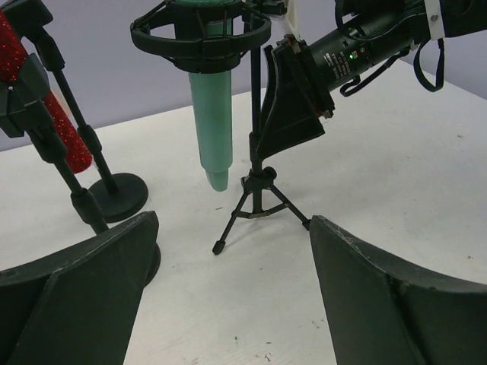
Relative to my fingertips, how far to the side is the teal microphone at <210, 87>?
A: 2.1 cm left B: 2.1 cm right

A

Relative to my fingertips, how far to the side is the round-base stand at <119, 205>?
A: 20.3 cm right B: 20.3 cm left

B

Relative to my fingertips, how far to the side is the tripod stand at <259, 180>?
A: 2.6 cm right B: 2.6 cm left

A

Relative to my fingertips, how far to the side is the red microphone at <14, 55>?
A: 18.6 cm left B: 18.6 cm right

A

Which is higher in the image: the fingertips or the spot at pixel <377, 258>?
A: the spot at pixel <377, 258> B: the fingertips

B

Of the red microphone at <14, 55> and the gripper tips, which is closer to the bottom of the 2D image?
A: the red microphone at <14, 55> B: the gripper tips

B

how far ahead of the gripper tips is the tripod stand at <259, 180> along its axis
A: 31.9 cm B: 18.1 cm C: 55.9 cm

B

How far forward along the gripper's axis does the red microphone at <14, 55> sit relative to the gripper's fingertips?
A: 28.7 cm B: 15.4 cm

B

